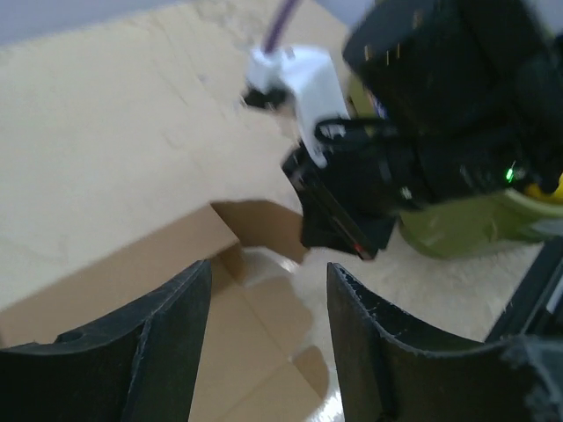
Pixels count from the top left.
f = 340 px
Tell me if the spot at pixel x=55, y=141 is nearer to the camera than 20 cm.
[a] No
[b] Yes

a

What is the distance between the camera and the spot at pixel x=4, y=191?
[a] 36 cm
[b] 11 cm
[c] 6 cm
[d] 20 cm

a

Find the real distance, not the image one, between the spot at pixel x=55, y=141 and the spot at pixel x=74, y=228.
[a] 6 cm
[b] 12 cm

b

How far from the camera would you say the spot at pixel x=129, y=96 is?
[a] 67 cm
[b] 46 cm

b

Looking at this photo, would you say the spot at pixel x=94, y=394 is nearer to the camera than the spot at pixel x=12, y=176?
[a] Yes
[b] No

a

